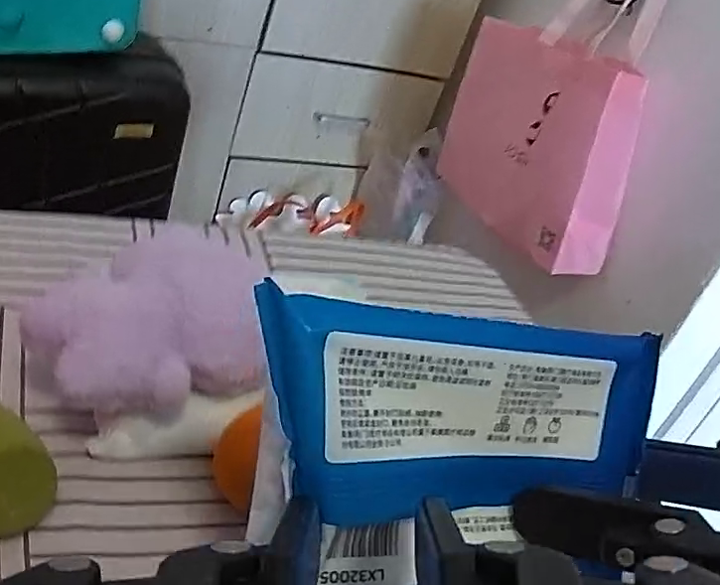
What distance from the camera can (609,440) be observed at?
20.1 cm

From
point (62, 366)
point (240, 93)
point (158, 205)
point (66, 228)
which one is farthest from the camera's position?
point (240, 93)

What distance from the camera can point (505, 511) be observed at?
7.40 inches

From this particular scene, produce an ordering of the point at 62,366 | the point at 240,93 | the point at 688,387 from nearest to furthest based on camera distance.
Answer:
the point at 62,366, the point at 688,387, the point at 240,93

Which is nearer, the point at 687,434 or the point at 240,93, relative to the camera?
the point at 687,434

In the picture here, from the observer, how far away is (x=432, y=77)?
1.214 m

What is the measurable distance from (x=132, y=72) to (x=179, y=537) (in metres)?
0.717

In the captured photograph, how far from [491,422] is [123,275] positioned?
14.6 cm

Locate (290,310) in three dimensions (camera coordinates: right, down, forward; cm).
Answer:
(-1.5, 0.4, 16.1)

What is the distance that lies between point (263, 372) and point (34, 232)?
0.515 ft

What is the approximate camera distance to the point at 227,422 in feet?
0.875

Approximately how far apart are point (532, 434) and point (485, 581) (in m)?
0.092

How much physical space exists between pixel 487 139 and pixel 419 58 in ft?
0.909

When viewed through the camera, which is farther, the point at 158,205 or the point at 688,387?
the point at 158,205

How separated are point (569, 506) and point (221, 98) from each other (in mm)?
1026

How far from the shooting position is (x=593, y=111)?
793 mm

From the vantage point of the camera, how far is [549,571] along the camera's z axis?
0.096m

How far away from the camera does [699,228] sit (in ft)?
2.442

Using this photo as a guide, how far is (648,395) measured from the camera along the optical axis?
0.671 ft

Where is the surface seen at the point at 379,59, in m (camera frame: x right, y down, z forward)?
(0.031, -0.376, 1.153)

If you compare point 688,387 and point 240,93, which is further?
point 240,93

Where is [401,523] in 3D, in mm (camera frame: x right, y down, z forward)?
(10, 56, 173)

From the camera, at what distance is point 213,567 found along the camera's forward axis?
0.098 metres
